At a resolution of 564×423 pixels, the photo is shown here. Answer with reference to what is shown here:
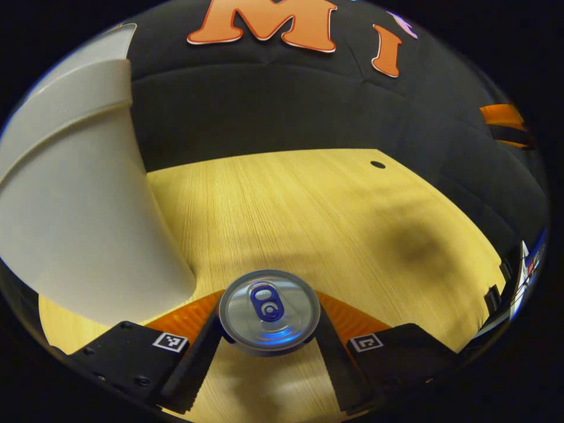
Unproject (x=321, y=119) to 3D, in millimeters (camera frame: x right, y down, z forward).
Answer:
(130, -328, 521)

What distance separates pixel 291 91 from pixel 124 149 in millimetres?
469

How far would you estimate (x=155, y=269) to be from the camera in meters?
0.153

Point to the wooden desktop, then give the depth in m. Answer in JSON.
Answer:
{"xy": [301, 205], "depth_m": 0.391}

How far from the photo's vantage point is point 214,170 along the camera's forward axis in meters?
0.486

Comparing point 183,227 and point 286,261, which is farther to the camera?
point 183,227

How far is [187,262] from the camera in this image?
26.5 cm

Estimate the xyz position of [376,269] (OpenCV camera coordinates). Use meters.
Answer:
(0.158, 0.108, 0.272)

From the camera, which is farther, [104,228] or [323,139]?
[323,139]

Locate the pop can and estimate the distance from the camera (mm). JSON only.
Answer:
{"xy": [269, 332], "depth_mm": 89}

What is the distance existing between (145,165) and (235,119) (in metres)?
0.315

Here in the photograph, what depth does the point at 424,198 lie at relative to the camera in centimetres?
45.3

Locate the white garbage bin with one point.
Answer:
(72, 200)

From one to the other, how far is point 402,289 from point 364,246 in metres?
0.115

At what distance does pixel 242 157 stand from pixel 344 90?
409 mm

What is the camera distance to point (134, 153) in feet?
0.354

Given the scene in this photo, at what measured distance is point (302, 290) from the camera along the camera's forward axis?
112mm

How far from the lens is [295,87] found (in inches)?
15.85

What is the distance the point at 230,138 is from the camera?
48.9cm

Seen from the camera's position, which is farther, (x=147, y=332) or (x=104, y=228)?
(x=104, y=228)
